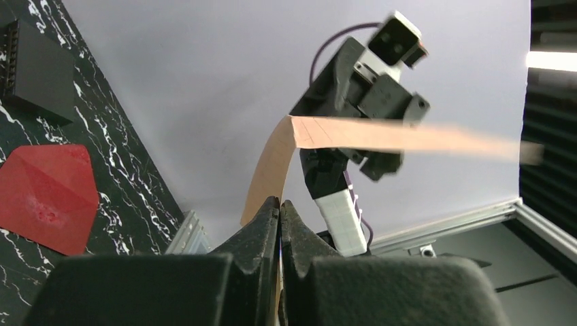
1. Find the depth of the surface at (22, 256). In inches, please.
15.9 inches.
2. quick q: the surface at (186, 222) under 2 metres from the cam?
Yep.
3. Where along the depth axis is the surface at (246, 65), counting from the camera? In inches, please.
28.8 inches.
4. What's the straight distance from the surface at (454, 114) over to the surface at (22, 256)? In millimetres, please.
915 millimetres.
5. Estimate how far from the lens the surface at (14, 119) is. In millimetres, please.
454 millimetres.
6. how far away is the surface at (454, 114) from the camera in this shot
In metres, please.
0.755 metres.
